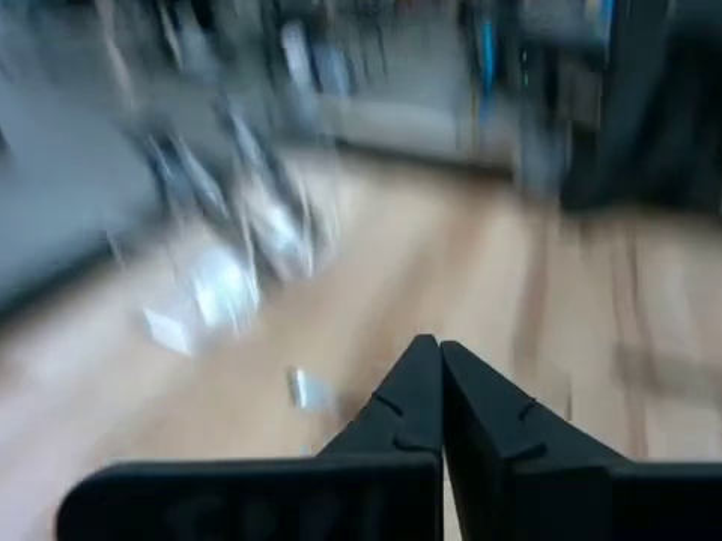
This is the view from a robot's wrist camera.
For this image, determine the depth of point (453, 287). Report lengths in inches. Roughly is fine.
15 inches.

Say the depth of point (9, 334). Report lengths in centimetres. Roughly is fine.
About 34 centimetres.

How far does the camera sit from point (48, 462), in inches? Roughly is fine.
Its depth is about 10 inches.

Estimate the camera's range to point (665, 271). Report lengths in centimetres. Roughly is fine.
About 42 centimetres from the camera.

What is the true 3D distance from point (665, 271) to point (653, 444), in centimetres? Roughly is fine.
About 21 centimetres.

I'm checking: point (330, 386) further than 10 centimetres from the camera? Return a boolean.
true

